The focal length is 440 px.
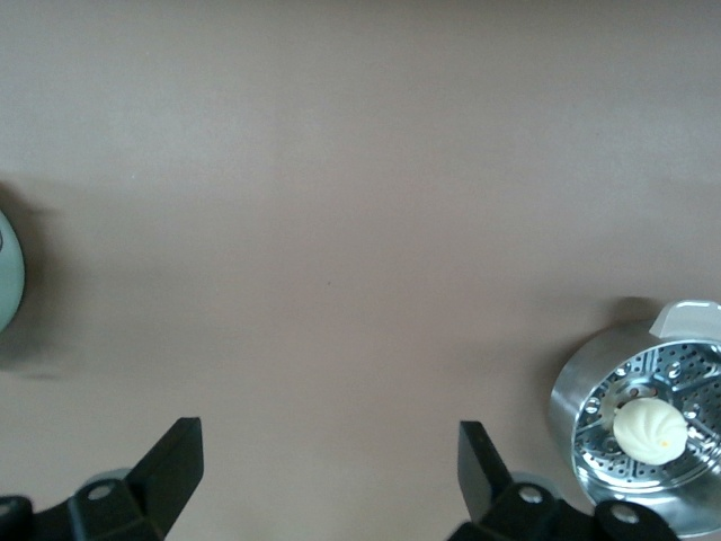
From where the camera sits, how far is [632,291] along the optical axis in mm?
524

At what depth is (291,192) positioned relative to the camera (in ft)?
1.738

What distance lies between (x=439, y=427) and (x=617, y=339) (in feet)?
0.797

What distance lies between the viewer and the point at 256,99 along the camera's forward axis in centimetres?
51.3

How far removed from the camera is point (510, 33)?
18.90 inches

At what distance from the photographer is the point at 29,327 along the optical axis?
1.940 feet

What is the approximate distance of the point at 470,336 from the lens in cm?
54.9

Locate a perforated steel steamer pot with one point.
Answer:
(585, 406)

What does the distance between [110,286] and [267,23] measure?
386 mm

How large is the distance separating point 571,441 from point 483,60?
437mm

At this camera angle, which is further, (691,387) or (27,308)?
(27,308)

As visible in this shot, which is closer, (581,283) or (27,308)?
(581,283)

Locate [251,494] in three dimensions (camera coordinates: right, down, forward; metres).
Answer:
(-0.158, 0.315, 0.615)

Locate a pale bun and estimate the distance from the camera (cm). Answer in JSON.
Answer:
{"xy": [649, 429], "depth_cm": 50.5}

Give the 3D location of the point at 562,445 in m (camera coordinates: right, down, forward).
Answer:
(0.238, 0.207, 0.517)

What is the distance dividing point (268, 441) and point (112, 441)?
9.01 inches

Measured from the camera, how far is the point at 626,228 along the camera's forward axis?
51.0 centimetres

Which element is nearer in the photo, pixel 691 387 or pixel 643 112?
pixel 643 112

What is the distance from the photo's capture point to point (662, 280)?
519 millimetres
